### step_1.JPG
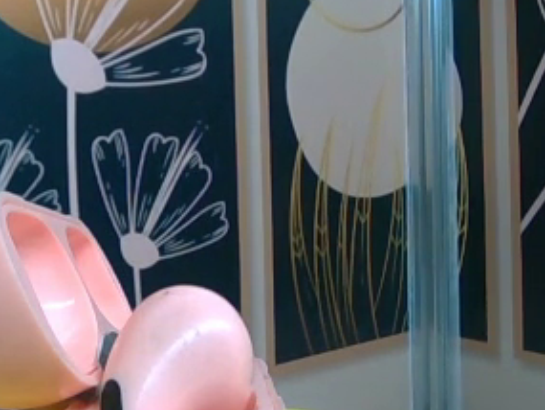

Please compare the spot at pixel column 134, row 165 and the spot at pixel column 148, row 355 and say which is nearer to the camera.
The spot at pixel column 148, row 355
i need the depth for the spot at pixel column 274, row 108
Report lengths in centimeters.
77.2 cm
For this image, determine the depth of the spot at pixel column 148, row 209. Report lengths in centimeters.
67.7 cm
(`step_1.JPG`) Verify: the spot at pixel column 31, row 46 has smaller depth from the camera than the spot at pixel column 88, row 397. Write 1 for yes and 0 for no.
0
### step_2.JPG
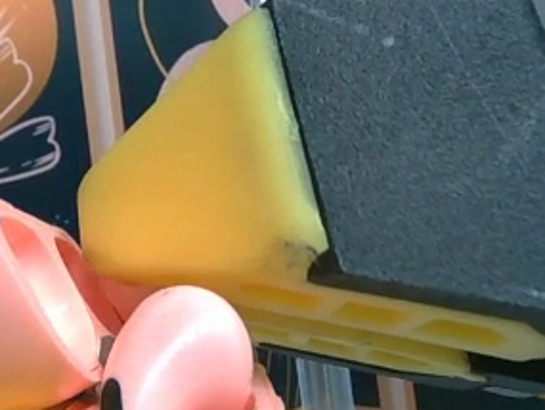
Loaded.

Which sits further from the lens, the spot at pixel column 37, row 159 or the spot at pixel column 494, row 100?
The spot at pixel column 37, row 159
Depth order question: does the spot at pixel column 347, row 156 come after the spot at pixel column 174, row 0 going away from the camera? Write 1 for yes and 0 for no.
0
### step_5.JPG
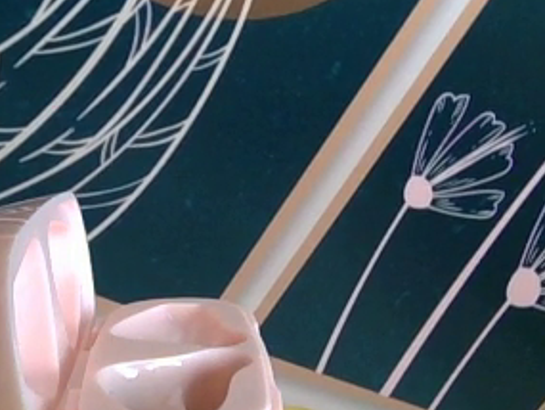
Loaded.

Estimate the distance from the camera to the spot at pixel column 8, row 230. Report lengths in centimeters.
7.5 cm
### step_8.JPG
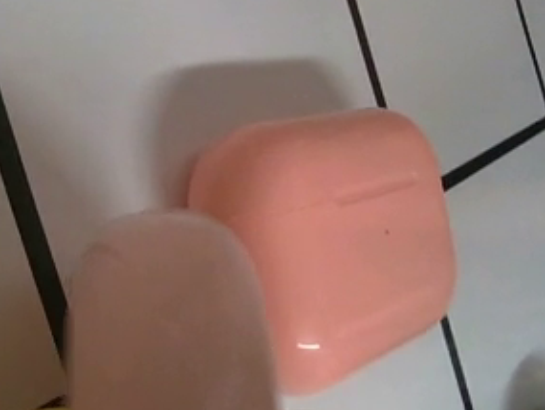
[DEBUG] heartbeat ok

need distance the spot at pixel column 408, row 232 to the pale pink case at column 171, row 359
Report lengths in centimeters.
7.7 cm
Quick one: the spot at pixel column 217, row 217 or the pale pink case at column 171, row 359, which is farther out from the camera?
The spot at pixel column 217, row 217
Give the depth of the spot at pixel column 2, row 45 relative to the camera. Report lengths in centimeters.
10.3 cm
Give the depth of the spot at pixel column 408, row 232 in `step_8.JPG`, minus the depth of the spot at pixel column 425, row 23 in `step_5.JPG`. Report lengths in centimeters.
-35.7 cm
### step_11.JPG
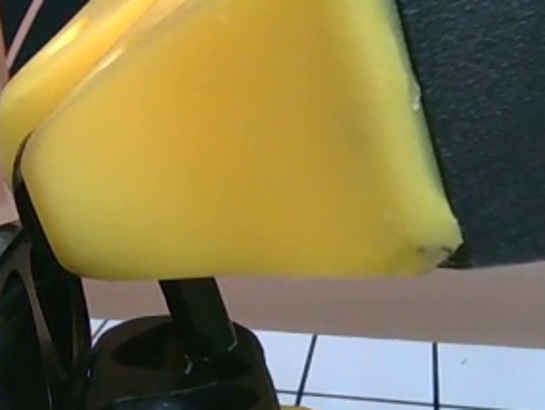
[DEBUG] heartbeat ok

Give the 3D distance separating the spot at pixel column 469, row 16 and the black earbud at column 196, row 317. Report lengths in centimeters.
4.0 cm
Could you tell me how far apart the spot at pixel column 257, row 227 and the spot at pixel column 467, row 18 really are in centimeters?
2.5 cm
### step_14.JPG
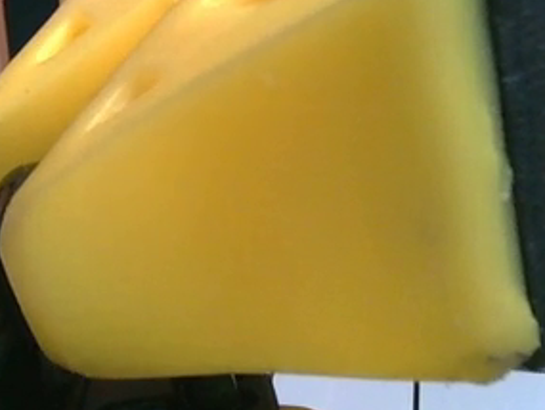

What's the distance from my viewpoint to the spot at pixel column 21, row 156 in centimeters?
6.5 cm
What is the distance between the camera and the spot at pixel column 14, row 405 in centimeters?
5.9 cm
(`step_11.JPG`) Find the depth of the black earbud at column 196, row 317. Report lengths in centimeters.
8.1 cm
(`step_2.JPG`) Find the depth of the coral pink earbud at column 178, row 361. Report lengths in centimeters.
7.2 cm
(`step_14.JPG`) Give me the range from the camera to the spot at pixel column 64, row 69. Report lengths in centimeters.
6.5 cm
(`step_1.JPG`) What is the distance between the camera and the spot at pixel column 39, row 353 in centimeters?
7.0 cm
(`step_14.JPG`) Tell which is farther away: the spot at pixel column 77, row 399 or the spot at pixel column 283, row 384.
The spot at pixel column 283, row 384
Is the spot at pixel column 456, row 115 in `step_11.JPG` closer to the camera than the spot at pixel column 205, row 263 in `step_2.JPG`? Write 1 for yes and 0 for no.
1
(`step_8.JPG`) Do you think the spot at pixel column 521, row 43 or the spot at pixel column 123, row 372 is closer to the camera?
The spot at pixel column 123, row 372
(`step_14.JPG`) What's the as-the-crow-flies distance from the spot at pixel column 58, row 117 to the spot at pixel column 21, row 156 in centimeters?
0.5 cm
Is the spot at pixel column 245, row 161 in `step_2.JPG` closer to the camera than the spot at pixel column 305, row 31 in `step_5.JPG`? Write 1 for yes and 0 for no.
1
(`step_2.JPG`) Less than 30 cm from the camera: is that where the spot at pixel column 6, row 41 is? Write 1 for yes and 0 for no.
0
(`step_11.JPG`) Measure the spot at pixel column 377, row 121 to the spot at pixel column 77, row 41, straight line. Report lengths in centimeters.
3.7 cm
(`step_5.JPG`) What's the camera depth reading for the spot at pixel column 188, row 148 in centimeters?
48.2 cm
